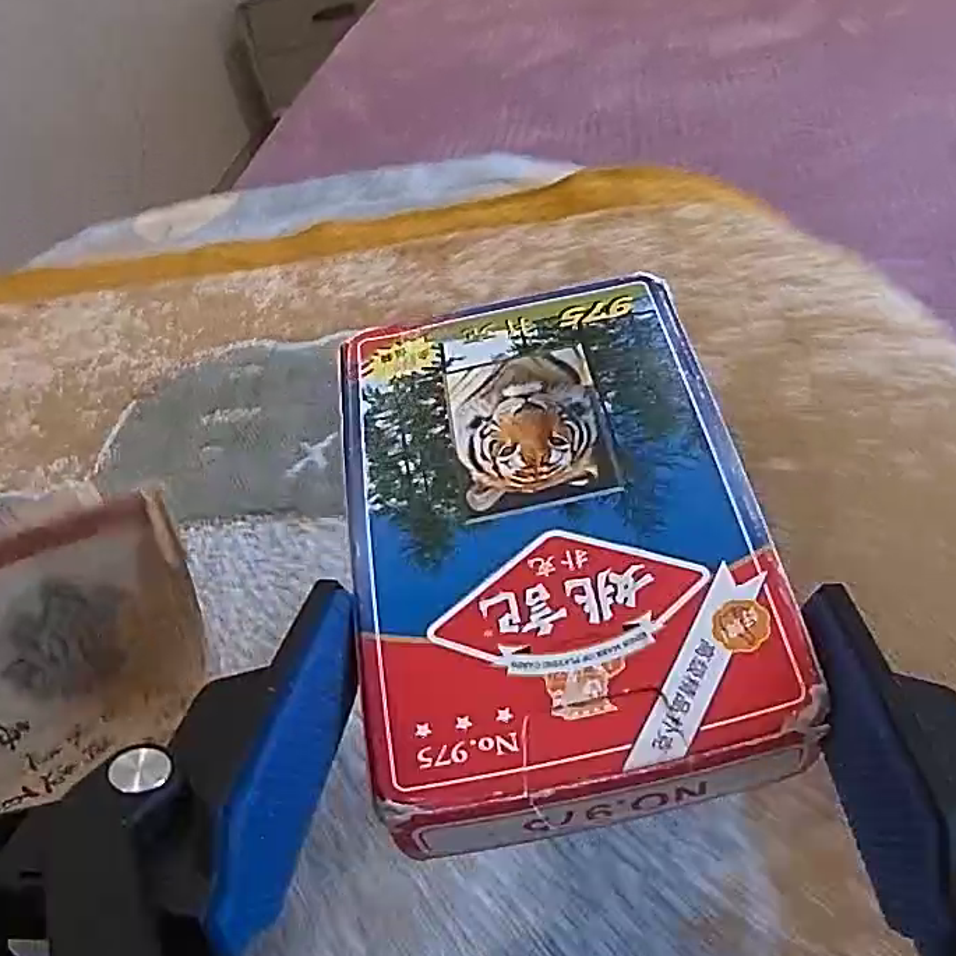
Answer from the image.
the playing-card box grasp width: 0.058m
